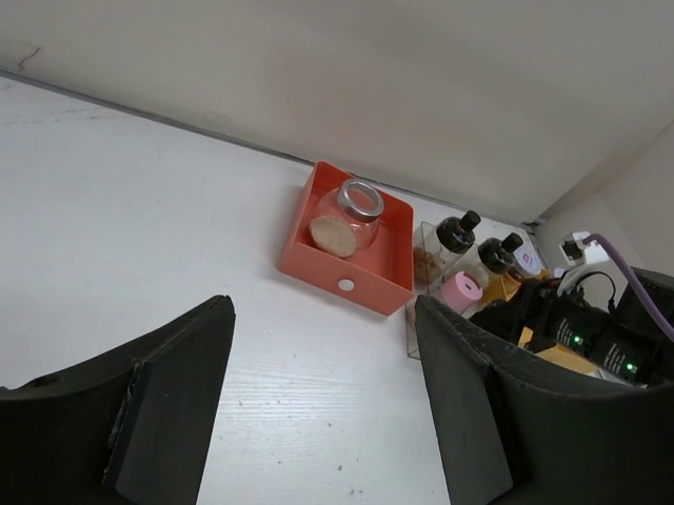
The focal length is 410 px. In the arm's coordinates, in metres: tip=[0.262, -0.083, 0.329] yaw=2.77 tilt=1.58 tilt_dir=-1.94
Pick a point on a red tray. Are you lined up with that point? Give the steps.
Red tray: at (348, 276)
Where the gripper would land if it went straight down: (178, 479)
Error right in the picture ≈ 0.156 m
Error up in the picture ≈ 0.253 m
Picture right, in the arm's axes = (cos(yaw), sin(yaw)) = (cos(2.77), sin(2.77)) = (-0.932, 0.363)
Picture up, in the arm's axes = (-sin(yaw), cos(yaw)) = (-0.363, -0.932)
Move = error right * picture right + error up * picture up = 0.156 * (-0.932, 0.363) + 0.253 * (-0.363, -0.932) = (-0.237, -0.179) m
New position = tip + move = (0.262, -0.083) + (-0.237, -0.179) = (0.025, -0.262) m
Distance to move = sqrt((-0.237)^2 + (-0.179)^2) = 0.297 m
Lined up (within 0.02 m)? 0.297 >= 0.02, so no
